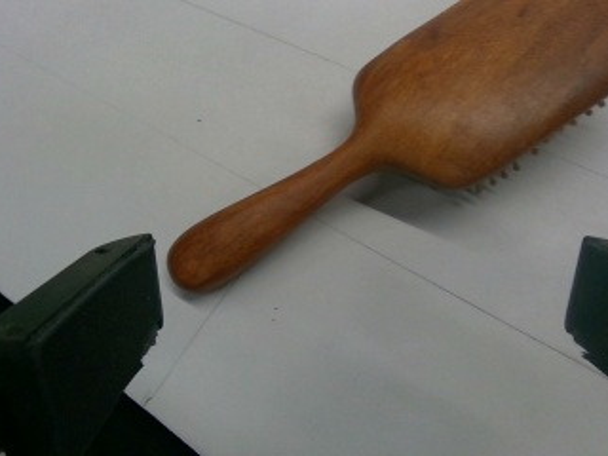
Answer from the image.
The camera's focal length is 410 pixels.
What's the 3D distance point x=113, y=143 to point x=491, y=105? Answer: Roughly 19.4 cm.
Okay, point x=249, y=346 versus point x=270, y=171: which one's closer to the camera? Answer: I'd say point x=249, y=346.
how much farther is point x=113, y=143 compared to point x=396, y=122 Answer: Point x=113, y=143 is farther by 5.8 cm.
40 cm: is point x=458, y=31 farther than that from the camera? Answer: no
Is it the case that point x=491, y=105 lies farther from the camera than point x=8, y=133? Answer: no
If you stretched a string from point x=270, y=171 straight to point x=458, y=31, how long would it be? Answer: I get 11.1 cm.
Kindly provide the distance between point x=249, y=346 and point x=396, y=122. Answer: About 11.5 cm, straight-line.
